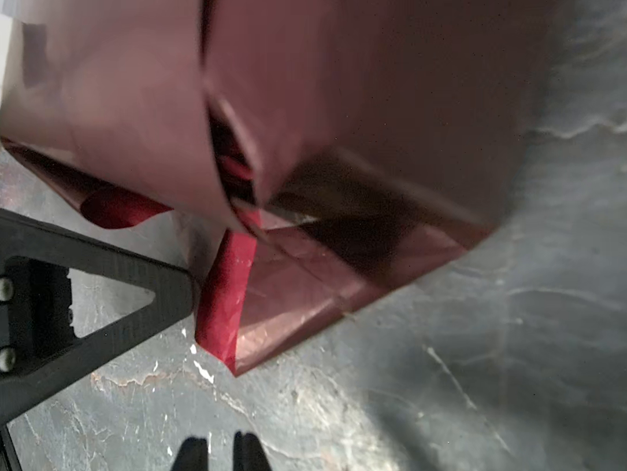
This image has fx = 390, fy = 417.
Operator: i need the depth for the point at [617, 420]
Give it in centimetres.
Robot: The range from the camera to the point at [617, 420] is 8.9 centimetres.
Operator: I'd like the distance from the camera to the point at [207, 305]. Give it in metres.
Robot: The distance between the lens and the point at [207, 305] is 0.147 metres.
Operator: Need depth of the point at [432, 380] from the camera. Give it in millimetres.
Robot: From the lens, the point at [432, 380] is about 107 millimetres away.
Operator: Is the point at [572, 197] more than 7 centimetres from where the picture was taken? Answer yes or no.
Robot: yes
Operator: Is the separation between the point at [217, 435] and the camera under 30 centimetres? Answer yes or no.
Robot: yes
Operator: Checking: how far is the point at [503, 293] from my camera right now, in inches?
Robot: From the lens, the point at [503, 293] is about 4.0 inches away.
